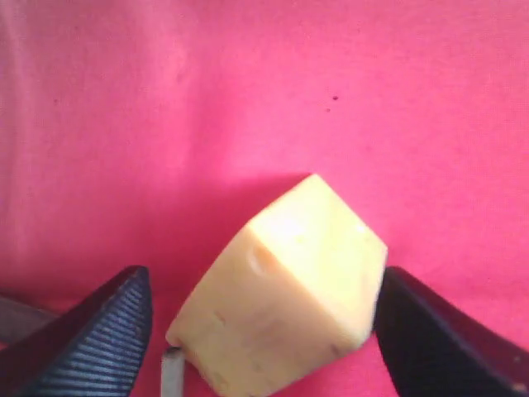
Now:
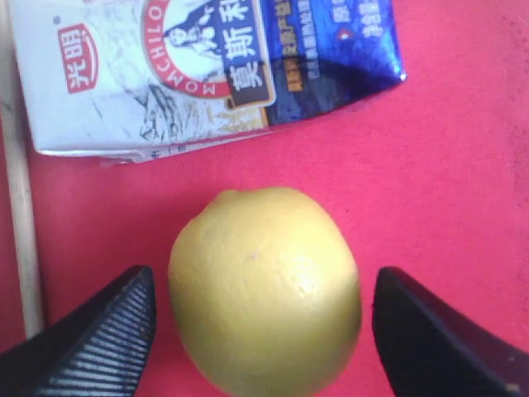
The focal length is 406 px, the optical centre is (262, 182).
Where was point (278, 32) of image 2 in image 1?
out of view
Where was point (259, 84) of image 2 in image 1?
out of view
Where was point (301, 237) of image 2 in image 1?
out of view
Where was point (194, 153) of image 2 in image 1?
out of view
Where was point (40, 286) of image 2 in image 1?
out of view
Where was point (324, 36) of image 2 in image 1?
out of view
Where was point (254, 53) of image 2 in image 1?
out of view
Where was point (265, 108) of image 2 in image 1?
out of view
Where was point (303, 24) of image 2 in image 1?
out of view
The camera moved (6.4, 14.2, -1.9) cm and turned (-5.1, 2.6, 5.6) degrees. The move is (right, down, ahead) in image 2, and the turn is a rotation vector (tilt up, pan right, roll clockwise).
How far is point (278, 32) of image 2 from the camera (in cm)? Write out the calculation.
In image 1: out of view, so can't triangulate
Depth by eye ≈ 10.2 cm
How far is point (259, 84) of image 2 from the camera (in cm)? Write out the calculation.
In image 1: out of view, so can't triangulate
Depth by eye ≈ 10.7 cm
